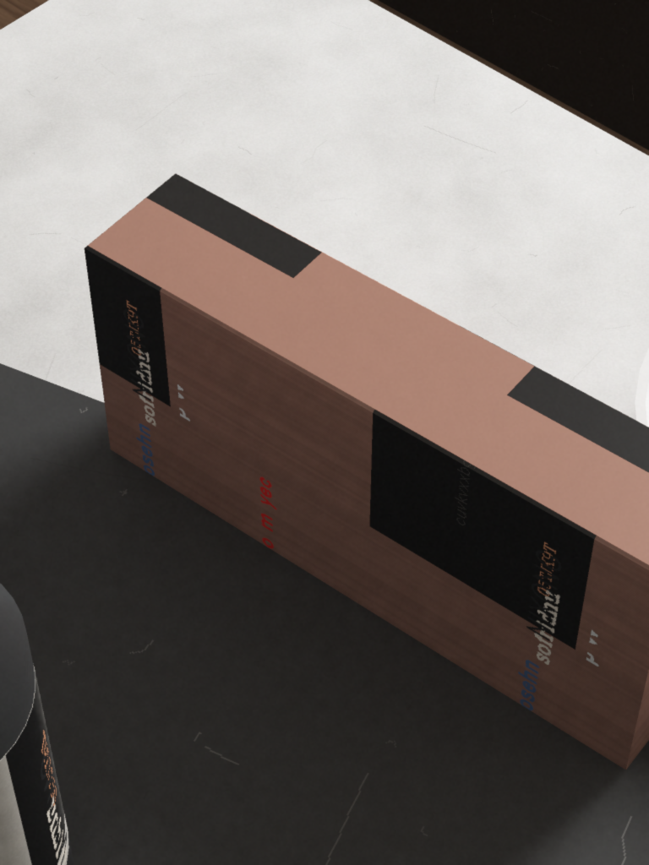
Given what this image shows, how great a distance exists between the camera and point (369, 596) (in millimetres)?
550

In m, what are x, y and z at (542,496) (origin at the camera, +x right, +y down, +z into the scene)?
(0.053, 0.016, 0.471)

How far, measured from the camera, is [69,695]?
537mm

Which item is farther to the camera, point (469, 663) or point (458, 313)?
point (458, 313)

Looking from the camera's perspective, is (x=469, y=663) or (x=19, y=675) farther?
(x=469, y=663)

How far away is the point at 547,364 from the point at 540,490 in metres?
0.152

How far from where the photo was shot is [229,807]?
1.687ft

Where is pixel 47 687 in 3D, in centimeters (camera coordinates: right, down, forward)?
(-7.7, 7.1, 53.9)

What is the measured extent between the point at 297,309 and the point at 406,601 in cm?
8.9

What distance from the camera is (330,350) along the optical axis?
50.3cm

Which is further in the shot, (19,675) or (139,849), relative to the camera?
(139,849)

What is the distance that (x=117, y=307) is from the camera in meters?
0.538

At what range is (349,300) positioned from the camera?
0.515 meters

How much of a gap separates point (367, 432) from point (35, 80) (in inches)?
10.89

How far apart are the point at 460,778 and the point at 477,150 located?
256mm

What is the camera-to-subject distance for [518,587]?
0.498 m

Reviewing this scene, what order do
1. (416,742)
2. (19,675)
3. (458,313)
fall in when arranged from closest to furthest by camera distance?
(19,675) < (416,742) < (458,313)

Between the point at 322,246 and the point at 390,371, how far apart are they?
16.4 cm

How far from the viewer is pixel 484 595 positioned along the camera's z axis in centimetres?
51.1

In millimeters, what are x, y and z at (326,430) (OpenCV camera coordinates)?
(1, -1, 509)

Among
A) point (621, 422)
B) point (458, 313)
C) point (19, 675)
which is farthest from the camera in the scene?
point (458, 313)

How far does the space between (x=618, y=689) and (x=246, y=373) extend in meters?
0.128

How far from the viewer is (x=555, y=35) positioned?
73.16 inches
